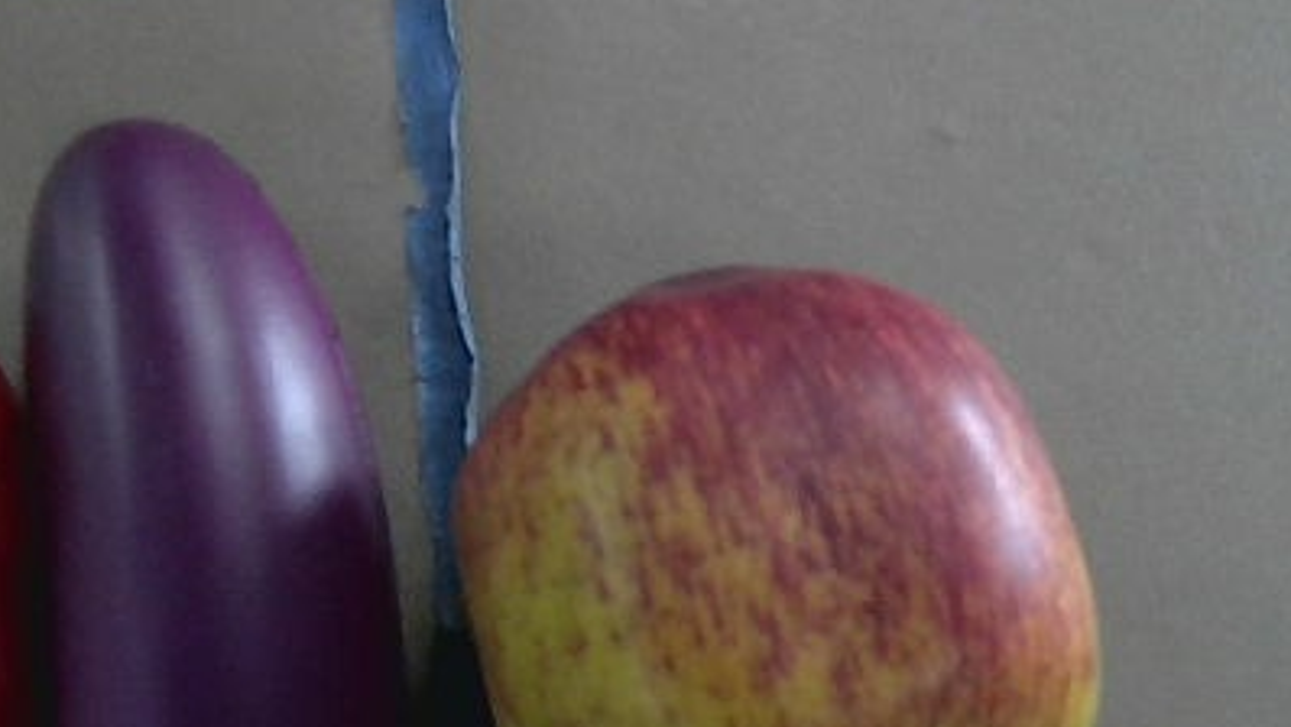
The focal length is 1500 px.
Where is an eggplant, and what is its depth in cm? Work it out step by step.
Pixel: (212, 514)
Endpoints: (50, 619), (397, 614)
Span in pixels = sqrt((397 - 50)**2 + (619 - 614)**2) = 347 px
True span ~ 4.1 cm
Depth = focal length * true span / span in pixels = 1500 * 4.1 / 347 = 17.7 cm
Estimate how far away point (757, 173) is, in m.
0.233
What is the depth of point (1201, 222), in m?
0.238
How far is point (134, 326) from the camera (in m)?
0.183
